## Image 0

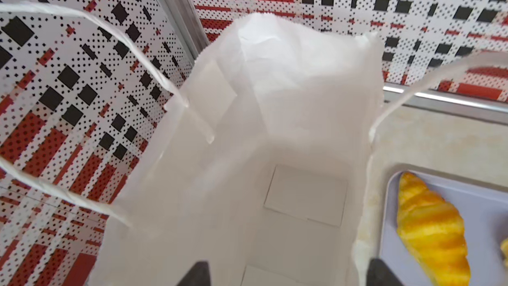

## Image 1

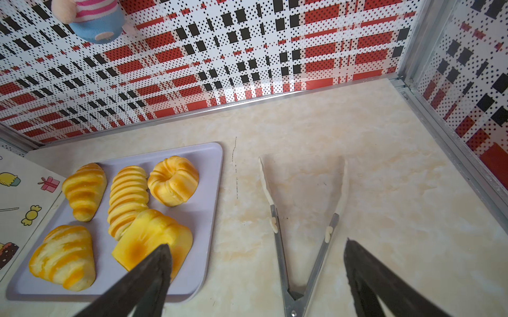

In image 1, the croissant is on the left.
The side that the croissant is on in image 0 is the right.
